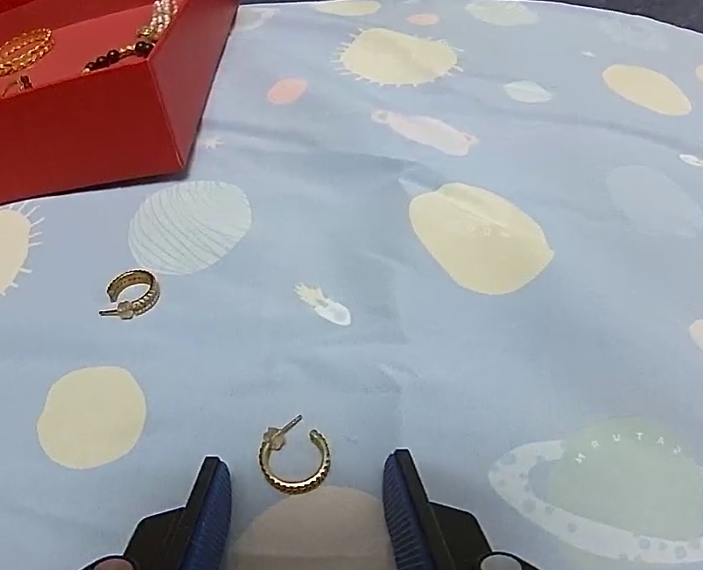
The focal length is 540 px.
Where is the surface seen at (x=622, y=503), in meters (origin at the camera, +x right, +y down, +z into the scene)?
(0.070, 0.053, 0.115)

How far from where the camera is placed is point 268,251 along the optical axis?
0.175 m

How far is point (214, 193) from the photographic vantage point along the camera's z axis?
19.5 cm

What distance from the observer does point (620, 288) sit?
159 millimetres

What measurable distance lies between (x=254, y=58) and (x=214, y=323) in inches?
6.87

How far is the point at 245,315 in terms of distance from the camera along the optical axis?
158 mm

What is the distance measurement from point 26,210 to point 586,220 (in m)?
0.221

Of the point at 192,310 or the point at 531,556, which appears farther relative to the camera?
the point at 192,310

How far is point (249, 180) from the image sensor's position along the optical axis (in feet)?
0.653

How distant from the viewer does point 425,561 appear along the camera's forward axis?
3.22 inches

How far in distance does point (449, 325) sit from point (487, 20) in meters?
0.241

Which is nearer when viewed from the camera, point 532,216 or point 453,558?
point 453,558

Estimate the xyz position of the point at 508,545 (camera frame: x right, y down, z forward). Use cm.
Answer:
(3.8, 5.9, 11.1)

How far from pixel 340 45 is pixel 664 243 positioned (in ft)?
0.645

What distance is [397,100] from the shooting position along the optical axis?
0.766 feet

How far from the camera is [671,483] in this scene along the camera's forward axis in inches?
4.60

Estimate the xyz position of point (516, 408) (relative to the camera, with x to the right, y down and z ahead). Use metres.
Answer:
(0.043, 0.032, 0.134)

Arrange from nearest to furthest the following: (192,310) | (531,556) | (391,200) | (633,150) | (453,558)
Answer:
(453,558) → (531,556) → (192,310) → (391,200) → (633,150)

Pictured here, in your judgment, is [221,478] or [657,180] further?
[657,180]

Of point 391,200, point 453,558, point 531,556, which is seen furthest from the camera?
point 391,200

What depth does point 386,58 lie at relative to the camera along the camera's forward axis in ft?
0.869

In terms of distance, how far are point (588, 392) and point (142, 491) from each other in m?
0.121
